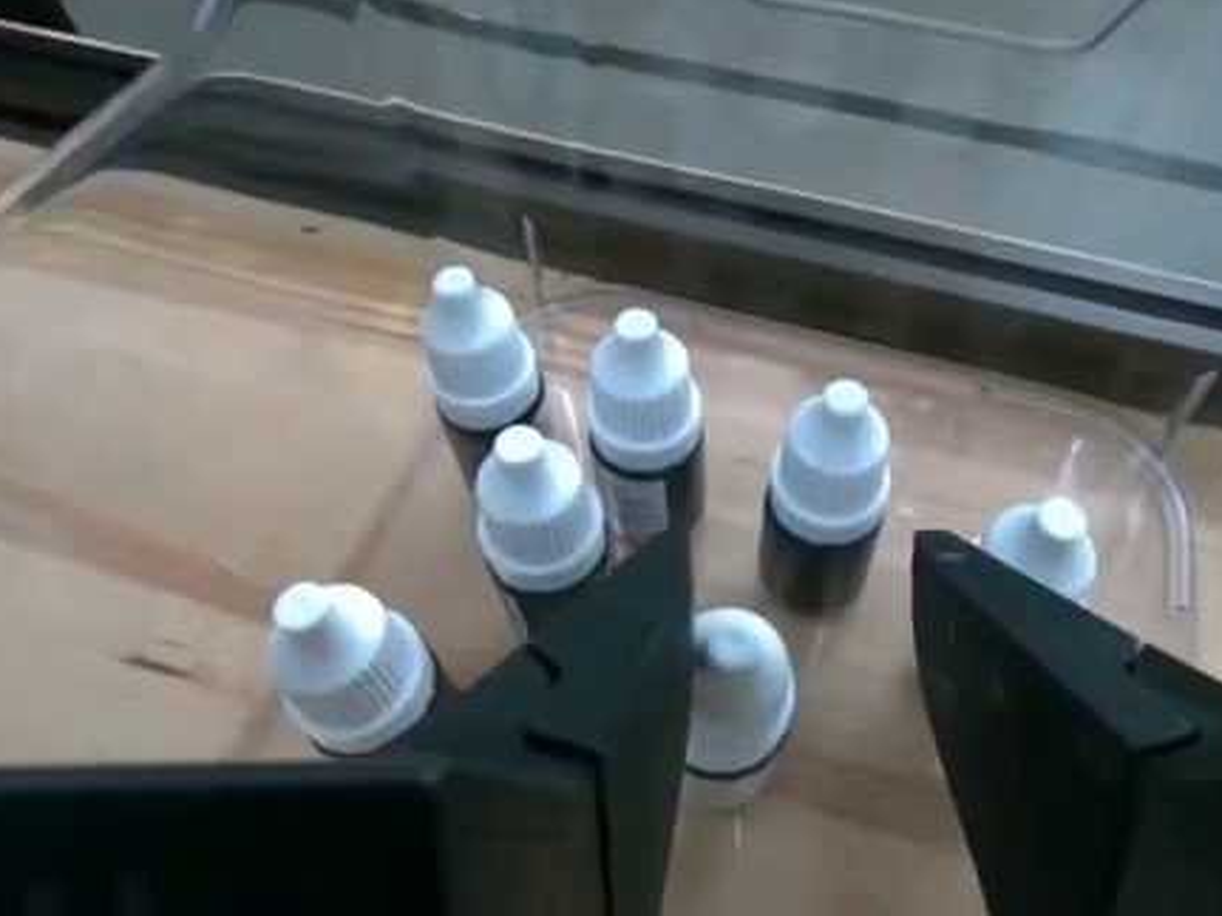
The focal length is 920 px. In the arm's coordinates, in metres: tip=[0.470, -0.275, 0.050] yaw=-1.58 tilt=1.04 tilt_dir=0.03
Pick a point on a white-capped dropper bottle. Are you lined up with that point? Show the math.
White-capped dropper bottle: at (352, 662)
Spot straight below the gripper: (810, 724)
Gap right in the picture ≈ -0.053 m
Gap up in the picture ≈ -0.010 m (as if seen from straight overhead; perspective puts the point's pixel above the landing spot)
Picture right, in the arm's axes = (cos(yaw), sin(yaw)) = (cos(-1.58), sin(-1.58)) = (-0.009, -1.000)
Picture up, in the arm's axes = (-sin(yaw), cos(yaw)) = (1.000, -0.009)
Move = gap right × picture right + gap up × picture up = -0.053 × (-0.009, -1.000) + (-0.010) × (1.000, -0.009) = (-0.010, 0.053) m
Target = tip + move = (0.470, -0.275) + (-0.010, 0.053) = (0.460, -0.222) m
Length of the move = √((-0.010)² + 0.053²) = 0.054 m
Lined up (within 0.02 m)? 0.054 ≥ 0.02, so no
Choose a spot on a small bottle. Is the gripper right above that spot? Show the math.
Small bottle: at (542, 528)
Spot straight below the gripper: (810, 724)
Gap right in the picture ≈ -0.035 m
Gap up in the picture ≈ 0.011 m
Picture right, in the arm's axes = (cos(yaw), sin(yaw)) = (cos(-1.58), sin(-1.58)) = (-0.009, -1.000)
Picture up, in the arm's axes = (-sin(yaw), cos(yaw)) = (1.000, -0.009)
Move = gap right × picture right + gap up × picture up = -0.035 × (-0.009, -1.000) + 0.011 × (1.000, -0.009) = (0.011, 0.035) m
Target = tip + move = (0.470, -0.275) + (0.011, 0.035) = (0.481, -0.240) m
Length of the move = √(0.011² + 0.035²) = 0.037 m
Lined up (within 0.02 m)? 0.037 ≥ 0.02, so no
